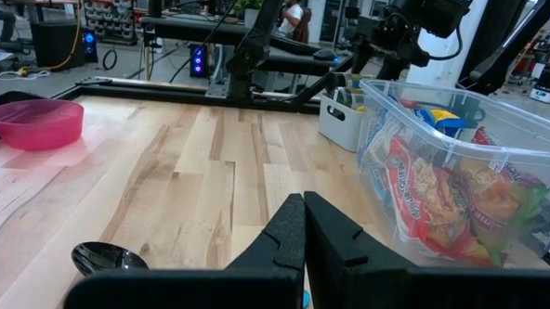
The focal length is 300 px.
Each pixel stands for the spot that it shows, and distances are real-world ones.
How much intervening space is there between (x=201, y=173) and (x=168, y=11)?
1094 millimetres

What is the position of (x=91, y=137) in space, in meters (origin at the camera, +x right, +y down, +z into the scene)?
(-0.306, -0.028, 0.495)

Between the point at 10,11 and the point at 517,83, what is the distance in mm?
6514

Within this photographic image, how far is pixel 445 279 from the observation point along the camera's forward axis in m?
0.035

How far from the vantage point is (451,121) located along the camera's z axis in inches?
13.57

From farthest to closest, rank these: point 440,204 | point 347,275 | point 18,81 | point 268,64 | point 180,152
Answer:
point 18,81
point 268,64
point 180,152
point 440,204
point 347,275

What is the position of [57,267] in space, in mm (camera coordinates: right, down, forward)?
(-189, 99, 258)

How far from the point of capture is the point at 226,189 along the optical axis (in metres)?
0.403

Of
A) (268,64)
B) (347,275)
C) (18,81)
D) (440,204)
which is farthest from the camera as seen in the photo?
(18,81)

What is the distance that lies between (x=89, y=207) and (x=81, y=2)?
4672mm

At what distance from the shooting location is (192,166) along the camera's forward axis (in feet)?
1.470

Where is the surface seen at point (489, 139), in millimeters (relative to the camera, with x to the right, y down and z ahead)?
(265, -18, 371)

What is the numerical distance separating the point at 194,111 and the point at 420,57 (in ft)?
1.560

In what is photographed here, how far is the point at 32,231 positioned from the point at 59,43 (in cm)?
451.0

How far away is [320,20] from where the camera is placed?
300.9 centimetres

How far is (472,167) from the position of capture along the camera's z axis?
0.257 meters

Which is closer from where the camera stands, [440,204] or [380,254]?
[380,254]

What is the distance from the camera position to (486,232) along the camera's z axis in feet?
1.013

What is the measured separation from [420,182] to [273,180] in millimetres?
202

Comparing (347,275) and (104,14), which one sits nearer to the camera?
(347,275)

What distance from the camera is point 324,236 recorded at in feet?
0.239

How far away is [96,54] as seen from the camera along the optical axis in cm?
411.7

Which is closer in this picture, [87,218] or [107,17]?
[87,218]
